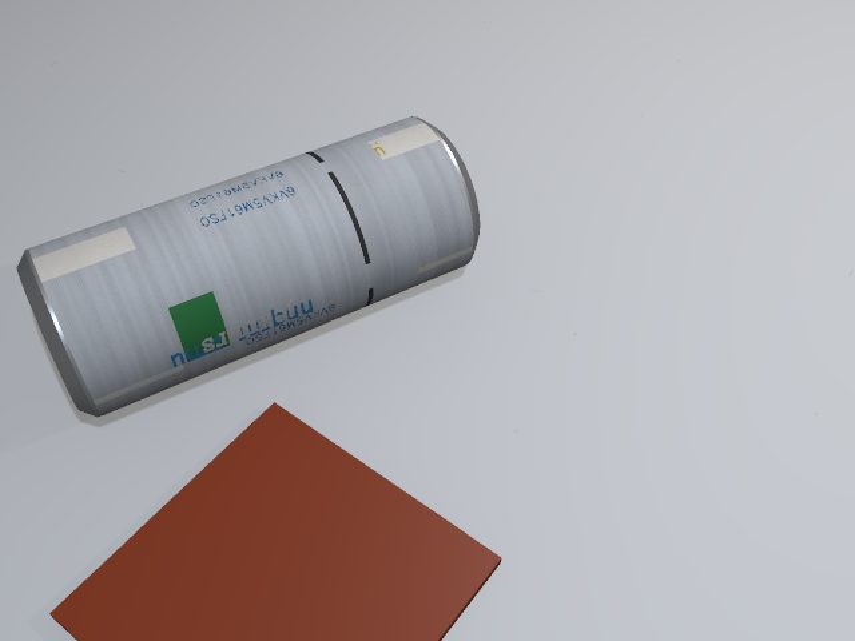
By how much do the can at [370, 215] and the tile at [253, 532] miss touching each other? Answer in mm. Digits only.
16

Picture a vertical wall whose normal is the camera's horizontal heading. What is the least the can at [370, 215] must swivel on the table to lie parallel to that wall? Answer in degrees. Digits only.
30

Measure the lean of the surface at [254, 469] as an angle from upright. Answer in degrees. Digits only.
90

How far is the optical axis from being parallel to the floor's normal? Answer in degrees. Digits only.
40

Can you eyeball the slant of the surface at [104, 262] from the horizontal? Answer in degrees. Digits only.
11

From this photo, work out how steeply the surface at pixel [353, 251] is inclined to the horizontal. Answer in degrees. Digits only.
60

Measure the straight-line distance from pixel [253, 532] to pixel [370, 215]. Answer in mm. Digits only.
97

